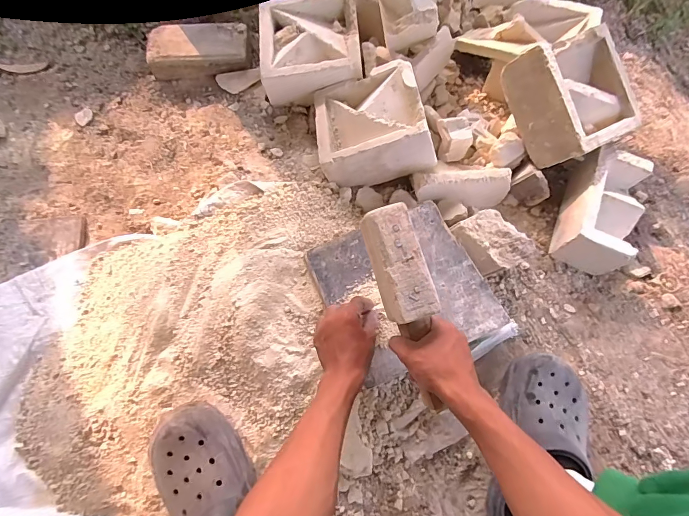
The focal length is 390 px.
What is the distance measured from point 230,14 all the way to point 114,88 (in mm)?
312

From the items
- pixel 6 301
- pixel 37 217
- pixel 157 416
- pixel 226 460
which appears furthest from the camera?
pixel 37 217

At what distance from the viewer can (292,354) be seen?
1.940 ft

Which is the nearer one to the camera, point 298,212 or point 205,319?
point 205,319

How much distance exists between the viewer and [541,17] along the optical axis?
804 millimetres

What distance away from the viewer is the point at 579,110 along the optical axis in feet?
2.166

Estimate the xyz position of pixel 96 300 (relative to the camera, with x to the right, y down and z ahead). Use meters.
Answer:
(-0.421, 0.072, 0.663)

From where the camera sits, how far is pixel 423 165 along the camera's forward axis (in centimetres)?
71.0

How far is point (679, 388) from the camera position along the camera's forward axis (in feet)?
2.090

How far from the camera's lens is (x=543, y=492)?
12.76 inches

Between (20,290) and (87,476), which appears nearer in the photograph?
(87,476)

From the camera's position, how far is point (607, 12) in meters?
0.926

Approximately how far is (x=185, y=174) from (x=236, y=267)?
0.268m

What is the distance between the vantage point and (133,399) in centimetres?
56.0

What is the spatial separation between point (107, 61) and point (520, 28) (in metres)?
0.891

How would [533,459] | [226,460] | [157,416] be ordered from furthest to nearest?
1. [157,416]
2. [226,460]
3. [533,459]

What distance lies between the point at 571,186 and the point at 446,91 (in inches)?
13.01

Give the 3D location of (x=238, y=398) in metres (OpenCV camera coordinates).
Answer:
(-0.157, 0.208, 0.577)

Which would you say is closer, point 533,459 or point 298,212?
point 533,459

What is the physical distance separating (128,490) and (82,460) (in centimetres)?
7.9

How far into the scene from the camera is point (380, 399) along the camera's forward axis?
596mm

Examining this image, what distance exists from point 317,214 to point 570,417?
500mm

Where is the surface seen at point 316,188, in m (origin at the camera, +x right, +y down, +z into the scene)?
(-0.052, -0.130, 0.732)
